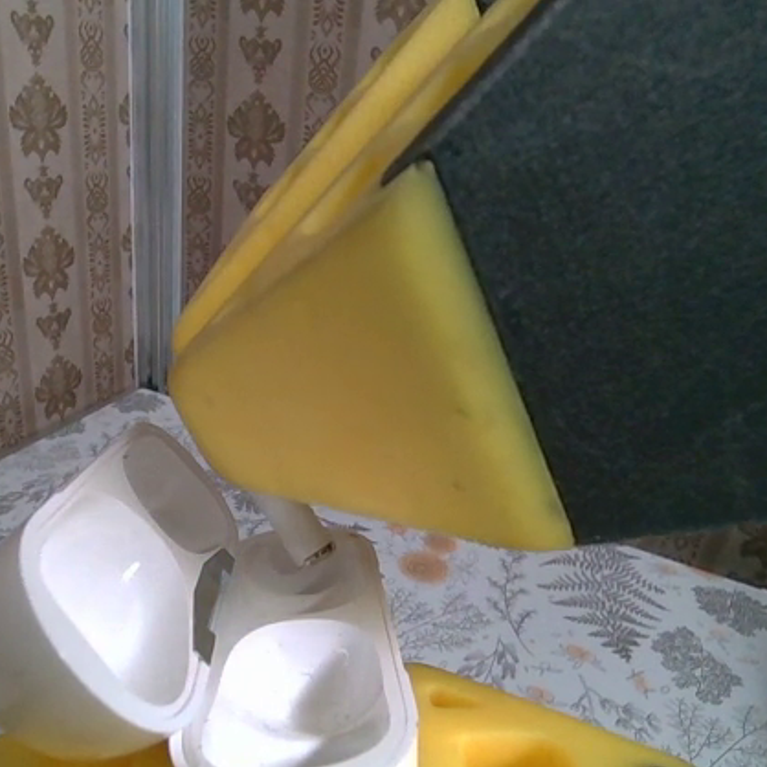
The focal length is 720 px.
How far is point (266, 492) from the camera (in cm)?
7.6
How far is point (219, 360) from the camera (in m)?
0.067
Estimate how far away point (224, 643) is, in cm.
7.1
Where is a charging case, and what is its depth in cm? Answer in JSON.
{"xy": [127, 626], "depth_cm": 6.2}
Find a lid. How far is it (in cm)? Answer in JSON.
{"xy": [94, 672], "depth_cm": 5.1}
